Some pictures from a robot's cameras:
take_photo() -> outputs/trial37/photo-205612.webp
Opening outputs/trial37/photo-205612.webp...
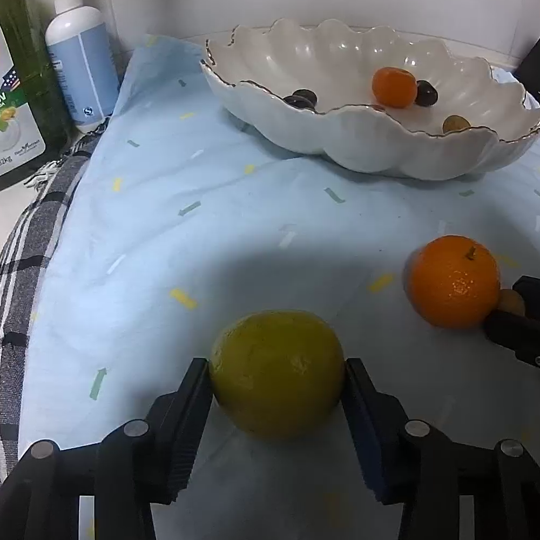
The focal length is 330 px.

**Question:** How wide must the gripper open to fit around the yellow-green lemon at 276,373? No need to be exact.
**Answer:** Around 0.04 m

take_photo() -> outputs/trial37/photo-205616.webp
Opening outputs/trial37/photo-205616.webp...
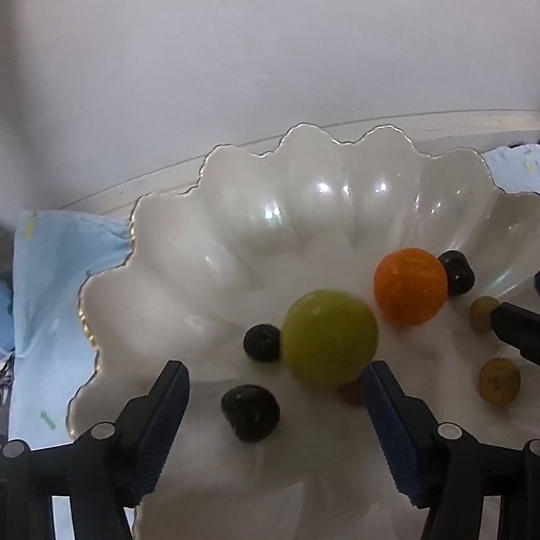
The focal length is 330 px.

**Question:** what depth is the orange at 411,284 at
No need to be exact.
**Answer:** Around 0.17 m

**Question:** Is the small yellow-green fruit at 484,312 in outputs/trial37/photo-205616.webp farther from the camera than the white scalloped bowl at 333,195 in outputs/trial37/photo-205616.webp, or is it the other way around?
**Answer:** The white scalloped bowl

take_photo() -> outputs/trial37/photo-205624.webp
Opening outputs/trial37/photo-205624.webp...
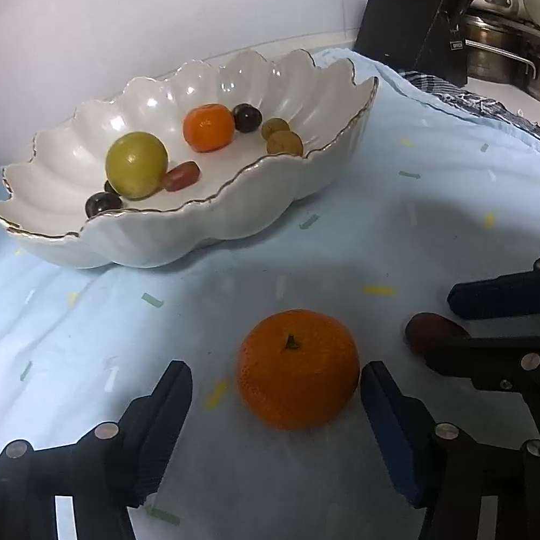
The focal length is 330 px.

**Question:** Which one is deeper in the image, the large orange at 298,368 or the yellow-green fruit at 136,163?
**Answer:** The yellow-green fruit

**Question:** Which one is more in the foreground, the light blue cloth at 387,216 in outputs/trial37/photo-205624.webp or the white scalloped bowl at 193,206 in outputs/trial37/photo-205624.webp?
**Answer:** The white scalloped bowl

